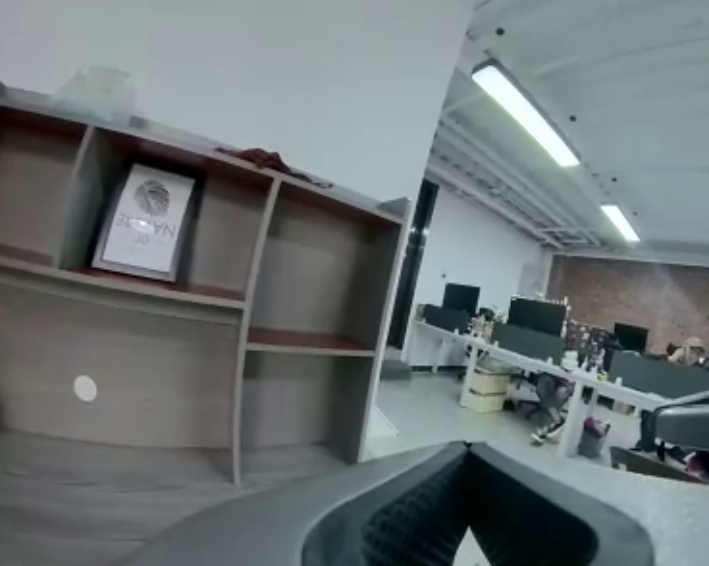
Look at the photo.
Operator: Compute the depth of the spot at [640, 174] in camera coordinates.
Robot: 1835 millimeters.
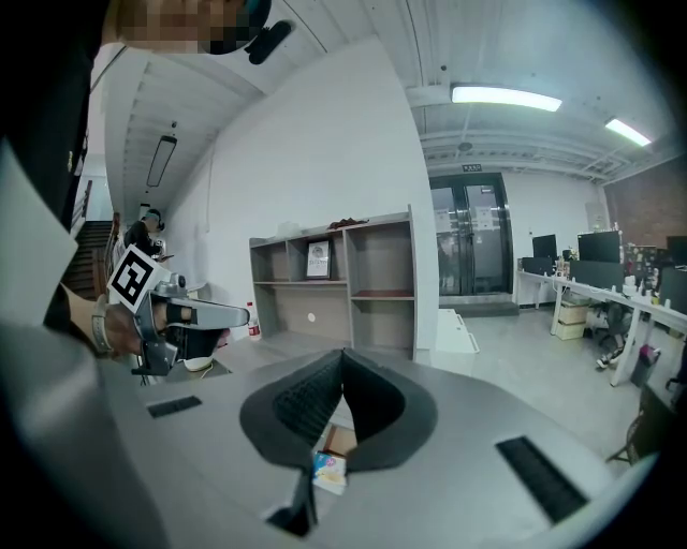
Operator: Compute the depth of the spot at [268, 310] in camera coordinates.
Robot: 955 millimeters.
